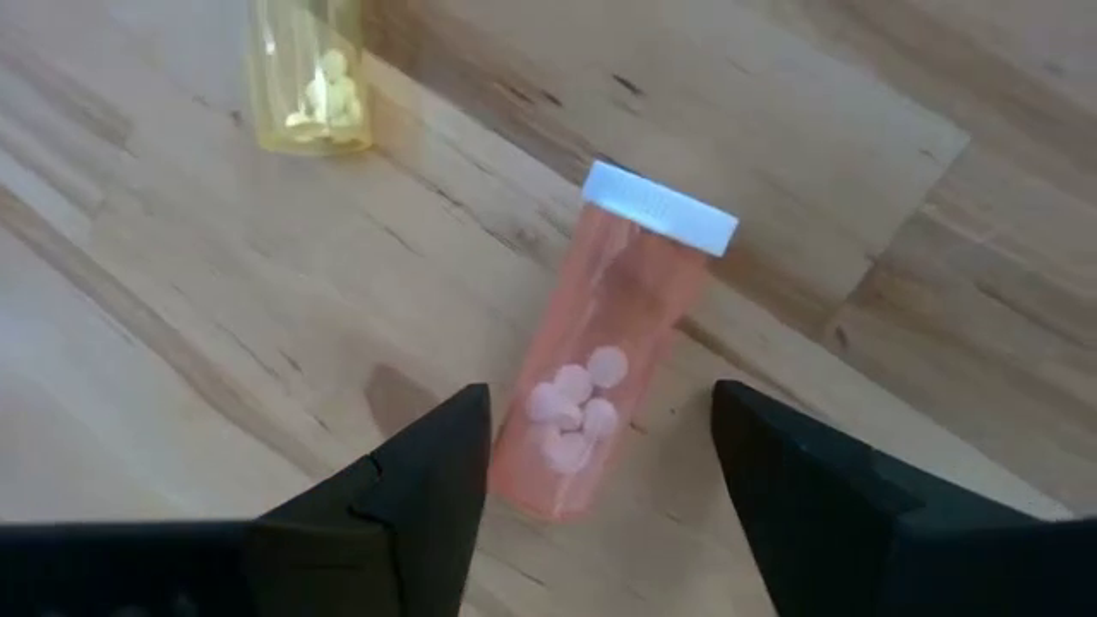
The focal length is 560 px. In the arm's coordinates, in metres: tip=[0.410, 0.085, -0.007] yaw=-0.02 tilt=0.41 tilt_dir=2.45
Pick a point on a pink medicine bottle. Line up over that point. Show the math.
Pink medicine bottle: at (566, 419)
Where the gripper would land: (613, 402)
Error right in the image ≈ -0.007 m
Error up in the image ≈ -0.001 m
Image right, in the arm's axes = (cos(yaw), sin(yaw)) = (cos(-0.02), sin(-0.02)) = (1.000, -0.020)
Image up, in the arm's axes = (-sin(yaw), cos(yaw)) = (0.020, 1.000)
Move = error right × image right + error up × image up = -0.007 × (1.000, -0.020) + (-0.001) × (0.020, 1.000) = (-0.007, -0.001) m
New position = tip + move = (0.410, 0.085) + (-0.007, -0.001) = (0.403, 0.084) m
Distance to move = √((-0.007)² + (-0.001)²) = 0.007 m
Lined up to begin with (within 0.02 m)? 0.007 < 0.02, so yes
